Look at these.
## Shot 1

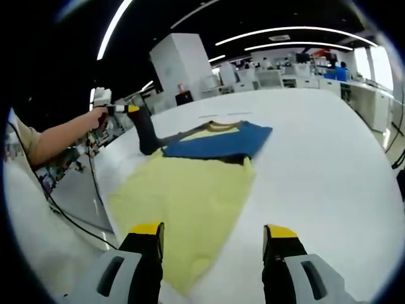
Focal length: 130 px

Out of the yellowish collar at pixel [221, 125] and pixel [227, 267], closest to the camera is pixel [227, 267].
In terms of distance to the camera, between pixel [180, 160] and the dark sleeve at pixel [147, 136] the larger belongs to the dark sleeve at pixel [147, 136].
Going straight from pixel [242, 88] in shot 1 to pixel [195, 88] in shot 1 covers 112.7 centimetres.
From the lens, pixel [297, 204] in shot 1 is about 13.6 centimetres away.
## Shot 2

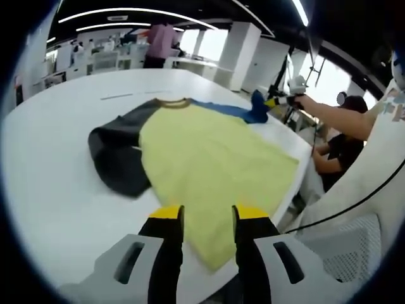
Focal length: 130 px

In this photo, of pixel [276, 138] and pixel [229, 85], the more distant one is pixel [229, 85].
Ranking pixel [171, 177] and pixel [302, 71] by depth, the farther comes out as pixel [302, 71].
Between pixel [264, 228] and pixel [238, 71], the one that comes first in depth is pixel [264, 228].
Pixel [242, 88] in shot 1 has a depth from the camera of 210.8 centimetres.
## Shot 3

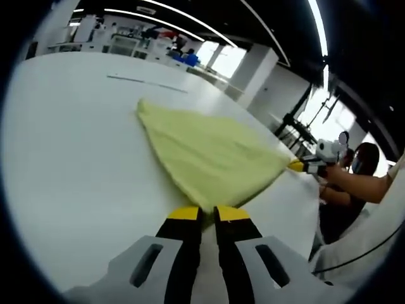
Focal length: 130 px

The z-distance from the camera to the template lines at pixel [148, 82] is 34.5 centimetres.
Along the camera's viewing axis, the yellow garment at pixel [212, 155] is 20.0 centimetres out.
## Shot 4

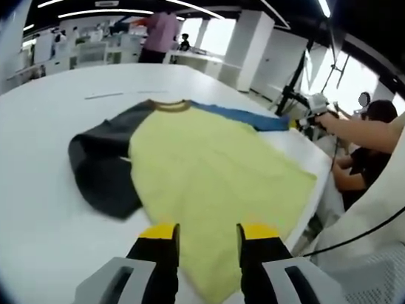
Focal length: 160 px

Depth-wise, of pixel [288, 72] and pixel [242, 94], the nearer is pixel [242, 94].
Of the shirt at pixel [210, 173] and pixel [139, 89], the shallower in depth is the shirt at pixel [210, 173].
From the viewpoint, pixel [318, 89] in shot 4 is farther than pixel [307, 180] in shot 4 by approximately 282.5 centimetres.
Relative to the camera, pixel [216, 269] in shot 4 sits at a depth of 13.7 centimetres.
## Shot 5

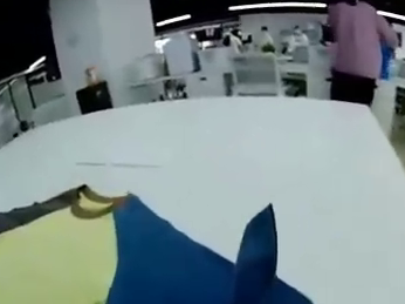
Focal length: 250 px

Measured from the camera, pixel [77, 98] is 272.3 centimetres away.
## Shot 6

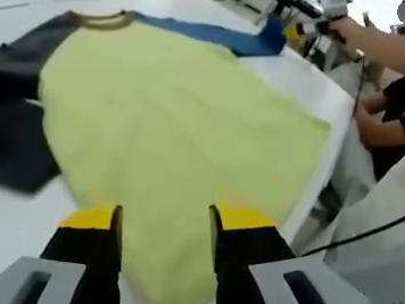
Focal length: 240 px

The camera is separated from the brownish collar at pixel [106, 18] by 35.6 centimetres.
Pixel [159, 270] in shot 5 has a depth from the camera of 23.1 centimetres.
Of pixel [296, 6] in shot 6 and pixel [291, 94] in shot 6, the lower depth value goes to pixel [291, 94] in shot 6.
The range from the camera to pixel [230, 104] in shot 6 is 31.9 centimetres.
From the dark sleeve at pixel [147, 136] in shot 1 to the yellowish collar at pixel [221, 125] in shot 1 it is 27.0 centimetres.
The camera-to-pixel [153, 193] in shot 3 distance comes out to 11.5 centimetres.
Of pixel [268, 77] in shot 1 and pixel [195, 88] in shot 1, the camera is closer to pixel [268, 77] in shot 1.
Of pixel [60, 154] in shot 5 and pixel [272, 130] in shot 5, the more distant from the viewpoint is pixel [60, 154] in shot 5.
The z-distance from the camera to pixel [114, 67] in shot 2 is 142.6 centimetres.
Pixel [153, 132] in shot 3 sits 17.8 centimetres from the camera.
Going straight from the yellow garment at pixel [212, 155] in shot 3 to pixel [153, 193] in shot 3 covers 10.8 centimetres.
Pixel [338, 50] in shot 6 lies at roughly 168.9 centimetres from the camera.
